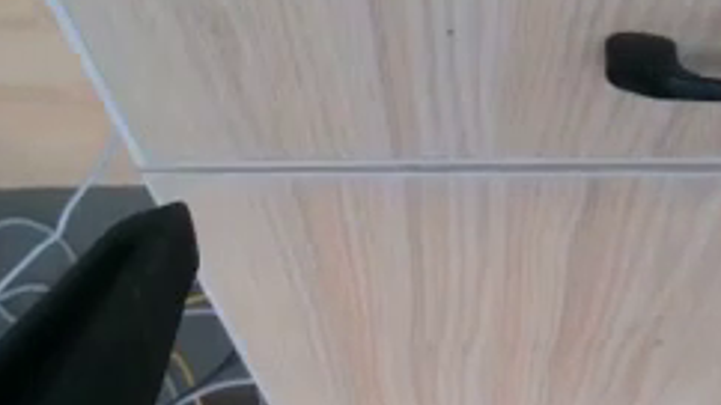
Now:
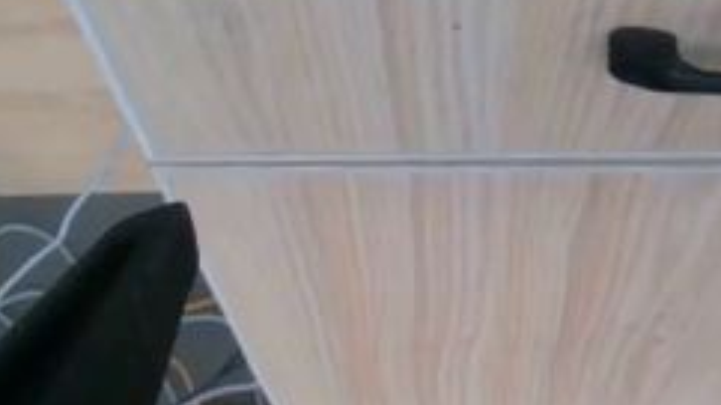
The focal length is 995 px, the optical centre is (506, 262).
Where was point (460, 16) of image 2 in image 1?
[454, 22]
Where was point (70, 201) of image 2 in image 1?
[68, 194]
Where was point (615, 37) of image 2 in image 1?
[612, 43]
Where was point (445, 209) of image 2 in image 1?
[441, 214]
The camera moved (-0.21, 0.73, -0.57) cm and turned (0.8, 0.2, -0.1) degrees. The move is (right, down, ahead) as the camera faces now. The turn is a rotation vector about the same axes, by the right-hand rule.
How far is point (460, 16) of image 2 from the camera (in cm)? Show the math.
Match in image 1: (454, 22)
Lens distortion: small
Without the rotation = (454, 22) rotated by (-0.8, -0.2, 0.1) degrees = (451, 37)
Disparity in y = 37 - 16 = 21 px
Pixels from centre = 37 - 262 = -225 px
Depth = (focal length · move down - pixels from centre · move ahead) / disparity = (995 · 0.73 - (-225) · (-0.57)) / 21 = (726.35 - 128.25) / 21 = 598.1 / 21 = 28.5 cm
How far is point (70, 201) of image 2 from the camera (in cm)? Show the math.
Match in image 1: (68, 194)
Lens distortion: small
Without the rotation = (68, 194) rotated by (-0.8, -0.2, 0.1) degrees = (64, 207)
Disparity in x = 64 - 70 = -6 px, too small to triangulate
Estimated depth ≈ 113.7 cm
